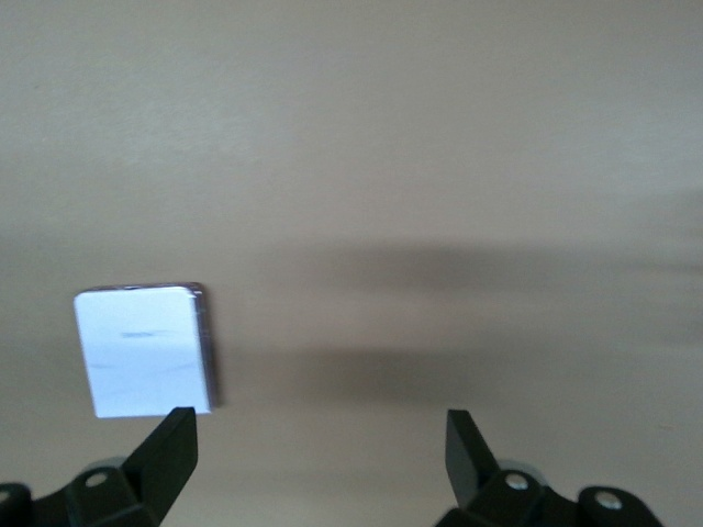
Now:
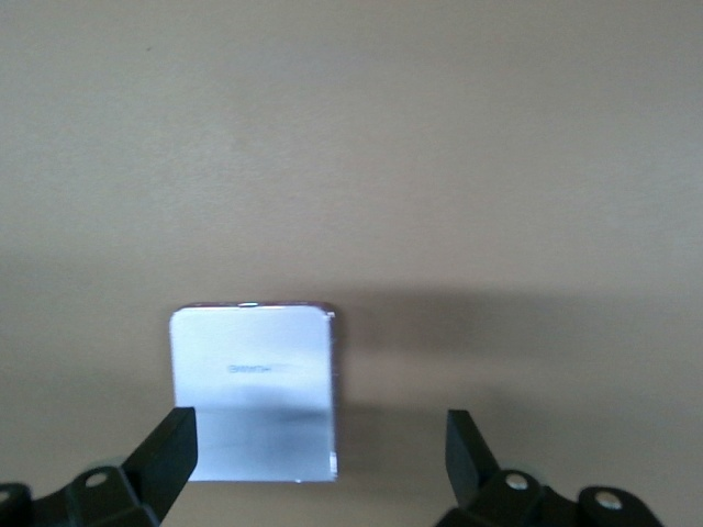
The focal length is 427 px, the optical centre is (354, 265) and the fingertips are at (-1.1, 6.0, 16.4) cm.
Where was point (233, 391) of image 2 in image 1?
[126, 351]
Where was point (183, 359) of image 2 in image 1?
[87, 329]
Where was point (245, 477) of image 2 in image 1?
[144, 412]
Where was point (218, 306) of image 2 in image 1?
[110, 290]
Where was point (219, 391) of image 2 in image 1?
[116, 352]
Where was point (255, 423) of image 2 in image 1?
[145, 374]
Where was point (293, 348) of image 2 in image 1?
[168, 318]
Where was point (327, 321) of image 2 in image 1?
[193, 298]
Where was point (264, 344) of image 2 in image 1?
[146, 316]
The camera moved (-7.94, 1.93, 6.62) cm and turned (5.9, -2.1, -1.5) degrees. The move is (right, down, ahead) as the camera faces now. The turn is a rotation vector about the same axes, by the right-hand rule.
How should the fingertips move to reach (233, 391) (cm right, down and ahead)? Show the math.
Match in image 1: (126, 351)
Lens distortion: small
With the camera's turn undone = (126, 351) rotated by (-5.9, 2.1, 1.5) degrees = (137, 390)
Disparity in x = 137 − 233 = -96 px
Pixels from centre = 137 − 354 = -217 px
Depth = (focal length × move right − pixels from centre × move ahead) ÷ disparity = (427 × (-7.94) − (-217) × 6.62) ÷ (-96) = (-3390.38 − (-1436.54)) ÷ (-96) = -1953.84 ÷ (-96) = 20.4 cm
Right of the camera = (x − centre x) × depth ÷ focal length = (233 − 354) × 20.4 ÷ 427 = -5.8 cm
Down from the camera = (y − centre y) × depth ÷ focal length = (391 − 265) × 20.4 ÷ 427 = 6.0 cm
From the fingertips = (right, down, depth) − fingertips = (-5.8, 6.0, 20.4) − (-1.1, 6.0, 16.4) = (-4.7, 0.0, 4.0) cm
Between the fingers? no
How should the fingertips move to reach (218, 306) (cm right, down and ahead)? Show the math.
Match in image 1: (110, 290)
Lens distortion: small
With the camera's turn undone = (110, 290) rotated by (-5.9, 2.1, 1.5) degrees = (127, 327)
Disparity in x = 127 − 218 = -91 px
Pixels from centre = 127 − 354 = -227 px
Depth = (focal length × move right − pixels from centre × move ahead) ÷ disparity = (427 × (-7.94) − (-227) × 6.62) ÷ (-91) = (-3390.38 − (-1502.74)) ÷ (-91) = -1887.64 ÷ (-91) = 20.7 cm
Right of the camera = (x − centre x) × depth ÷ focal length = (218 − 354) × 20.7 ÷ 427 = -6.6 cm
Down from the camera = (y − centre y) × depth ÷ focal length = (306 − 265) × 20.7 ÷ 427 = 2.0 cm
From the fingertips = (right, down, depth) − fingertips = (-6.6, 2.0, 20.7) − (-1.1, 6.0, 16.4) = (-5.5, -4.0, 4.3) cm
Between the fingers? no
